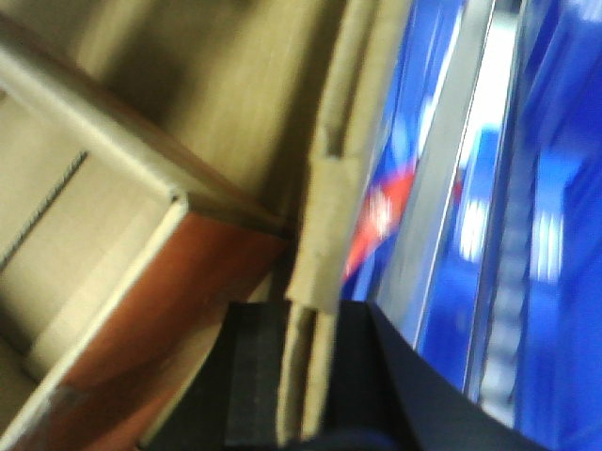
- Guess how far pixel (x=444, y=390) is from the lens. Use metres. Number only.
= 0.075
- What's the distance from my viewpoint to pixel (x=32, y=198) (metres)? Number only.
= 0.274
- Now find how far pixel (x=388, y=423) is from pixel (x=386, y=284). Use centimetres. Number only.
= 31.7
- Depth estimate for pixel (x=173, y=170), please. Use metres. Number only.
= 0.122
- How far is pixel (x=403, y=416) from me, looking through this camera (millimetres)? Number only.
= 68
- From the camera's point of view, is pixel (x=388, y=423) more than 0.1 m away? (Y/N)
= N
